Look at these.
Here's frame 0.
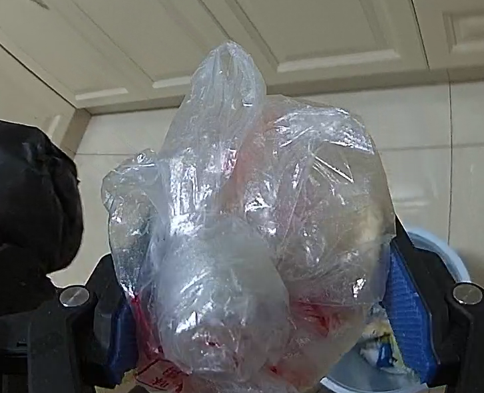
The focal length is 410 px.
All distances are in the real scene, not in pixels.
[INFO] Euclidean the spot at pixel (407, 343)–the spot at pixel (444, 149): 33 in
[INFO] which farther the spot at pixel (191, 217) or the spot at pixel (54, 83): The spot at pixel (54, 83)
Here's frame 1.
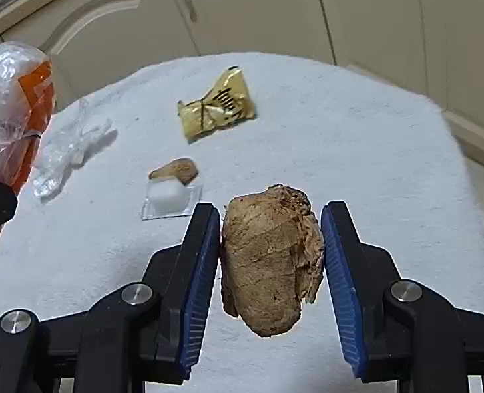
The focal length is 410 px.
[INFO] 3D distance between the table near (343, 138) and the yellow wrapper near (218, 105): 5 in
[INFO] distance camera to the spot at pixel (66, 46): 34 in
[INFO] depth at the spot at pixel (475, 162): 41 in
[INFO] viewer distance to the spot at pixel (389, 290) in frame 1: 3 in
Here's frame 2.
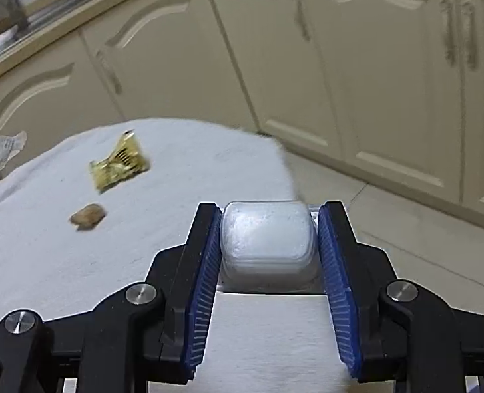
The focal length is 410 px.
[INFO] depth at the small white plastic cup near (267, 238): 4 in
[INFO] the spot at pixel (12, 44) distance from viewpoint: 37 in
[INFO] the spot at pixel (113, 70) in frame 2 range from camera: 42 in
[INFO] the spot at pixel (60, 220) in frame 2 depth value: 18 in
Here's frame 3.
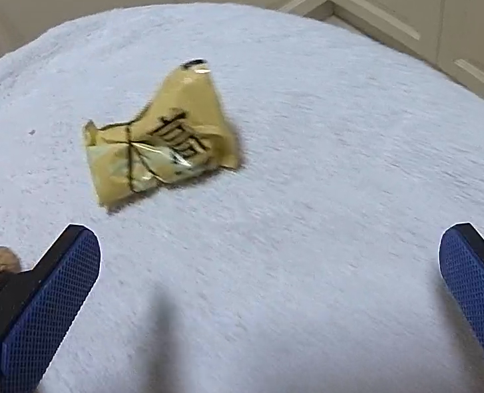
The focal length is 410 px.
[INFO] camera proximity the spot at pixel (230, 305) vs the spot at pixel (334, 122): The spot at pixel (230, 305)
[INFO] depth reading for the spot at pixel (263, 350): 6 in
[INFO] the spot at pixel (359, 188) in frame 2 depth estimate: 50 in
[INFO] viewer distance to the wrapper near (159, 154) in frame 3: 7 in
